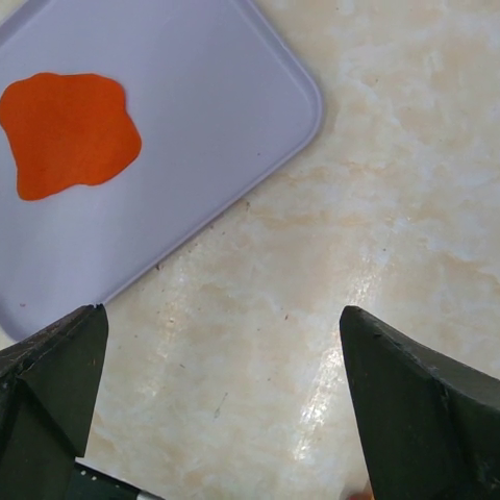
- Which side, left or right, should the arm veer to deliberately nudge the pale lilac plastic board at 49,254?
= left
- Which of the gripper's sides, left or right, faces away from the smooth round orange-red clay disc at 61,114 from the wrist camera's view?
= right
